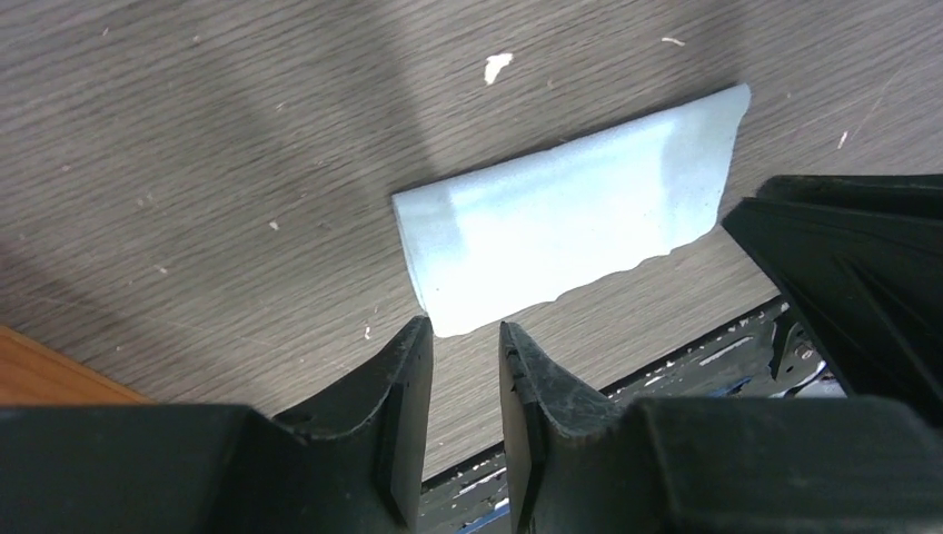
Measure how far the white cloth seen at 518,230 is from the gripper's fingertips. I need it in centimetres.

That's about 5.0 centimetres.

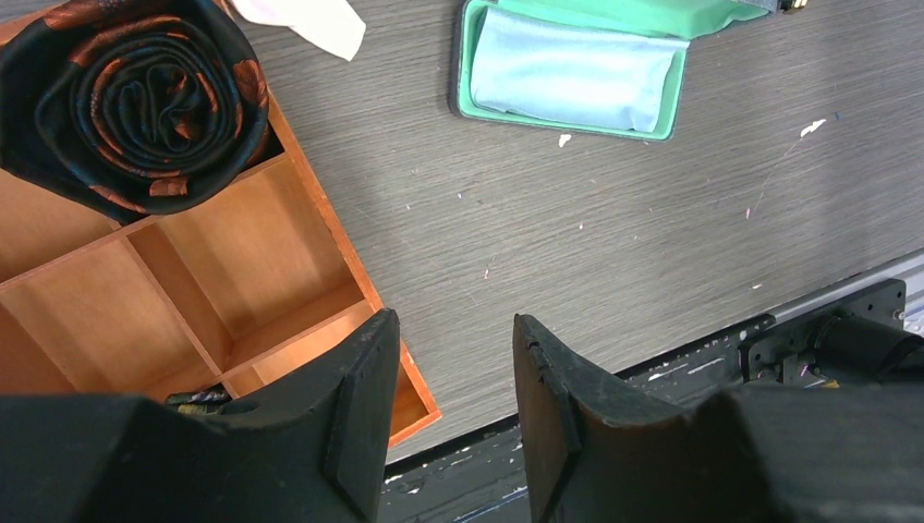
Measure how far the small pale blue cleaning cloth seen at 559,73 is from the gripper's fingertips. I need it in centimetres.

That's about 21.9 centimetres.

